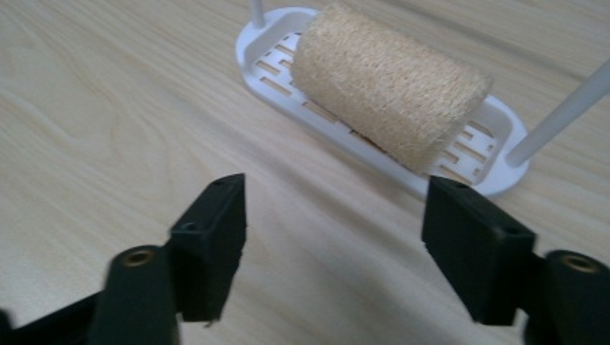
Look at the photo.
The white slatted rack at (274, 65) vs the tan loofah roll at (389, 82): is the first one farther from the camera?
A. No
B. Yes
B
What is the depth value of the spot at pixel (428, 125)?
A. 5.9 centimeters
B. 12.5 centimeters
B
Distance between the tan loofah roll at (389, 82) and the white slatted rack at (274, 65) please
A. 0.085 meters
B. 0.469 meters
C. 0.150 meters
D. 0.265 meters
A
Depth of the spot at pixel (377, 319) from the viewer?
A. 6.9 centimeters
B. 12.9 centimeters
B
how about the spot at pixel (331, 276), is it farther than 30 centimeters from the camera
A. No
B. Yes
A
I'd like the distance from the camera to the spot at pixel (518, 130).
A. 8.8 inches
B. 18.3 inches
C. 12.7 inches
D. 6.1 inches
D
